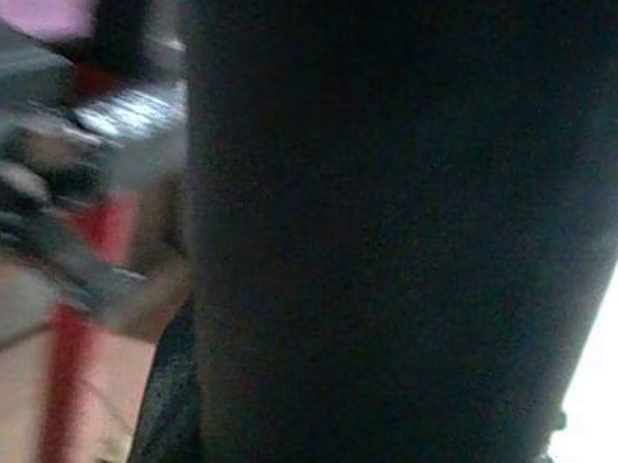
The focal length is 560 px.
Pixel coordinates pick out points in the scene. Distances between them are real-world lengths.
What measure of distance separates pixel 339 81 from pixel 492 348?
1.25 inches

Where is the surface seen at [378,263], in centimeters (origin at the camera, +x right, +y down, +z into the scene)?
(0.7, 0.3, 5.5)

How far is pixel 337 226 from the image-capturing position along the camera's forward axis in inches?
2.13

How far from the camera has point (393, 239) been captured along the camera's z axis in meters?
0.054

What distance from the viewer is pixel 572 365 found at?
66 millimetres

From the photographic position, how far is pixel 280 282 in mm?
58

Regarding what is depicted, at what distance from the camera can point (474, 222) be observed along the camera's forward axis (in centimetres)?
5.4

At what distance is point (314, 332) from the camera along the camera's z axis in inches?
2.34

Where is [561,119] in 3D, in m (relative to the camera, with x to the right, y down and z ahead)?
(0.023, -0.010, 0.051)

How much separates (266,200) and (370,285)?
13 mm

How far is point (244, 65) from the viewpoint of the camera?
5.1 cm

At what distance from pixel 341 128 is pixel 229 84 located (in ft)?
0.038

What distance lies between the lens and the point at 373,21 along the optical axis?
4.8cm

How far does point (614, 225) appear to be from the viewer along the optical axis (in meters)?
0.057

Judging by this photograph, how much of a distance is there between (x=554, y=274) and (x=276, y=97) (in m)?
0.032

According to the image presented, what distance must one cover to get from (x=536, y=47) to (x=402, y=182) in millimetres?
16

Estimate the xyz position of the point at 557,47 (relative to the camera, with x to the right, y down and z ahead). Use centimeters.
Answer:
(2.1, -1.6, 4.9)
